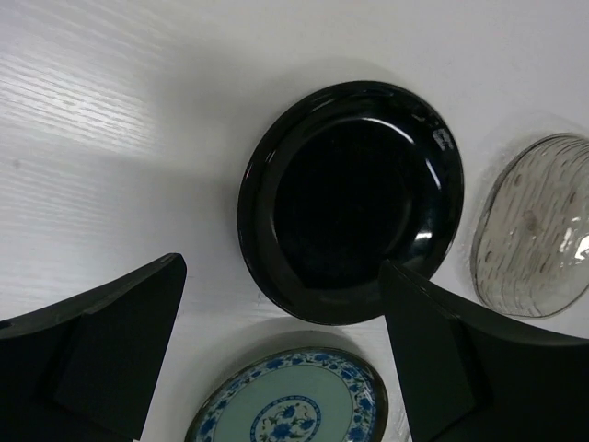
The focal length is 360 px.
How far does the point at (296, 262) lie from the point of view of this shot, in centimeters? 22.3 centimeters
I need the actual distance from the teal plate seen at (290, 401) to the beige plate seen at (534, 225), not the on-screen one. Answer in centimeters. 23.5 centimeters
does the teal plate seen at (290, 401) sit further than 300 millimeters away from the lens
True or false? False
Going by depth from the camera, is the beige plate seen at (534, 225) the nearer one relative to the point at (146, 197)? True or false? False
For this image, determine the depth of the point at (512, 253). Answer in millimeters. 290 millimeters
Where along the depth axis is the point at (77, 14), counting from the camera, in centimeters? 16.4 centimeters
